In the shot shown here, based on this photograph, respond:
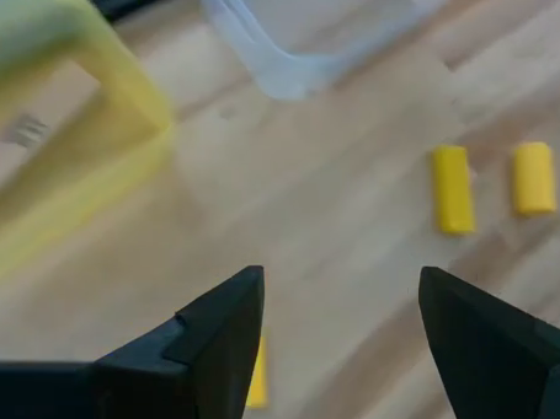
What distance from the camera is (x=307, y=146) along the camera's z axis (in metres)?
0.332

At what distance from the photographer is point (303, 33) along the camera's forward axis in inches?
13.74

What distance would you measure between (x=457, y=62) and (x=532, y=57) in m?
0.088

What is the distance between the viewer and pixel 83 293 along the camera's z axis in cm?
28.9

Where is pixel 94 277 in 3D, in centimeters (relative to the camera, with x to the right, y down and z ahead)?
(-13.1, 4.8, 29.2)

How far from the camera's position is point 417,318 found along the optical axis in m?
0.317

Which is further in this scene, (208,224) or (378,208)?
(378,208)

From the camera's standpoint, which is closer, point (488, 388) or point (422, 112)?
point (488, 388)

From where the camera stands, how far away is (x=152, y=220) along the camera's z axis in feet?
0.998

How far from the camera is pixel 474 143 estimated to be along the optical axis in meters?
0.356

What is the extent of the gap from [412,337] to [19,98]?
0.349 metres

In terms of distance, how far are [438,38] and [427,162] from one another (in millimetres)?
126

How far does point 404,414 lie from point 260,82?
11.50 inches

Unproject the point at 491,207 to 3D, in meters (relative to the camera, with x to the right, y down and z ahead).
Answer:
(0.192, -0.002, 0.346)

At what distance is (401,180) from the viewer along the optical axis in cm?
33.8

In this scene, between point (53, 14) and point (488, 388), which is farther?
point (53, 14)

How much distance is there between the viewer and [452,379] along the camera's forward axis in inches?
3.34
